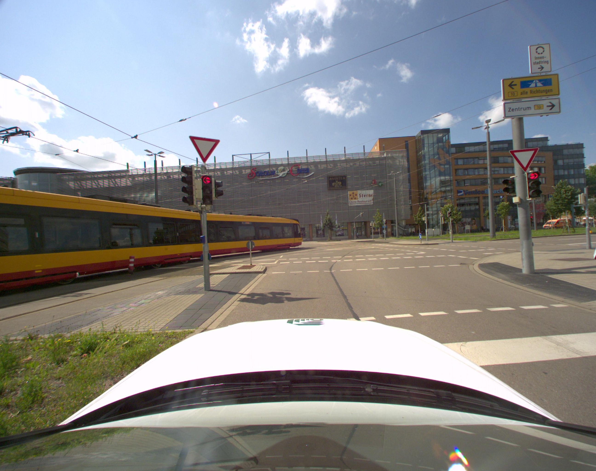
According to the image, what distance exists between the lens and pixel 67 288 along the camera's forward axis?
24.6ft

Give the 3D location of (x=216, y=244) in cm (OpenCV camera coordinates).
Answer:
(-629, 77, 1634)

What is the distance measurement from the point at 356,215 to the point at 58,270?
58.8 m

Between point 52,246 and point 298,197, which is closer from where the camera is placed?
point 52,246

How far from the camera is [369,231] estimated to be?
61480mm

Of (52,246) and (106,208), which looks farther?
(106,208)

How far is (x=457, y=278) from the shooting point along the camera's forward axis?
7063 millimetres

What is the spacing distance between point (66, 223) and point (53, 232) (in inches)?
122

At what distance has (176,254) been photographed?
13.1 m

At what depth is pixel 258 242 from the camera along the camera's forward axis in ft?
65.0

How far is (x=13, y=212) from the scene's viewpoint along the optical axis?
7053mm

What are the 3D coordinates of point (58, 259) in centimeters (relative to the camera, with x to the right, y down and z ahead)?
(-868, 88, 794)

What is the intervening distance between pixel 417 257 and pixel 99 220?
1569cm

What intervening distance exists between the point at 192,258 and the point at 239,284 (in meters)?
8.78

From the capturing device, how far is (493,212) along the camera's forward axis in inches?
931

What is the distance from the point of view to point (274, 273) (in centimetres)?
878

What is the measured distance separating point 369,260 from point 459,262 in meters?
4.04

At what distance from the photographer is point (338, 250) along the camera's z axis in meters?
18.8

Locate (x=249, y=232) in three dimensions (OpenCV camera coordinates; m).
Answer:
(-5.07, -0.17, 21.27)

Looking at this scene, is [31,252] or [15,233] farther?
[15,233]

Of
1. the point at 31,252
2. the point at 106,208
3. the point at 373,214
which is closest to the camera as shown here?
the point at 31,252

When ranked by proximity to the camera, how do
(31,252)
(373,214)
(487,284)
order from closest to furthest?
1. (487,284)
2. (31,252)
3. (373,214)

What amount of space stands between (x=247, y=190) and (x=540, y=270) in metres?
62.0
